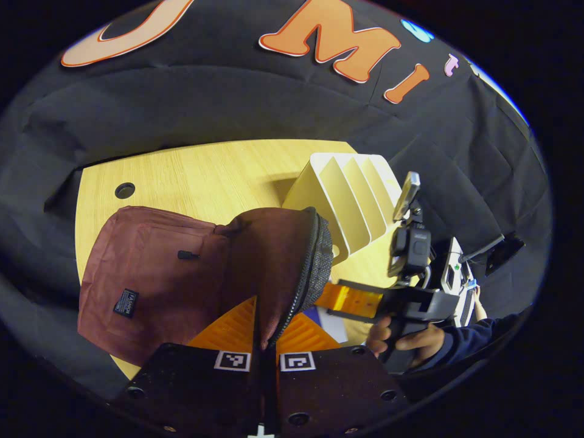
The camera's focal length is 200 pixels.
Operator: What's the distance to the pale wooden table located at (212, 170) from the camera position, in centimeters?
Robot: roughly 46.0 cm
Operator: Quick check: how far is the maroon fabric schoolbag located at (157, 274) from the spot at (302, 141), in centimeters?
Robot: roughly 70.6 cm
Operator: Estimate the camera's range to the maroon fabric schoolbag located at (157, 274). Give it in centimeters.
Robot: roughly 22.2 cm
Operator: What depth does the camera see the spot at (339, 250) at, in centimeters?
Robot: roughly 35.9 cm
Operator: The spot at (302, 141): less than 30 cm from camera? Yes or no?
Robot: no
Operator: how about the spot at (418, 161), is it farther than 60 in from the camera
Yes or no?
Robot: no
